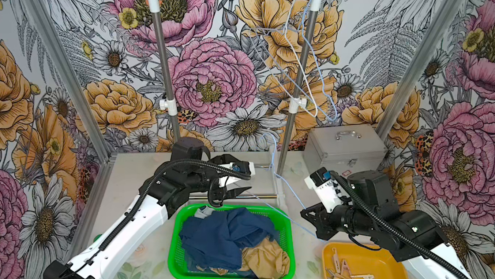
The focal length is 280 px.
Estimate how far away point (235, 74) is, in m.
0.99
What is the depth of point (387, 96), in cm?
106.4
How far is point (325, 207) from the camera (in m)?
0.60
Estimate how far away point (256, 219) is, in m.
0.84
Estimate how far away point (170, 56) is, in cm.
94.0
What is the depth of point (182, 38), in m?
0.90
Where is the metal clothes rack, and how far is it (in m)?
(297, 105), 0.816 m
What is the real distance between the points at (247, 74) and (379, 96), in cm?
51.9
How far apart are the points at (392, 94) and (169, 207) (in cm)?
98.0
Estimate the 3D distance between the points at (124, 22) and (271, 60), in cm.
48.6
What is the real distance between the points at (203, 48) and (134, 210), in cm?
65.0
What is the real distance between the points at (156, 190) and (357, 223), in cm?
39.9
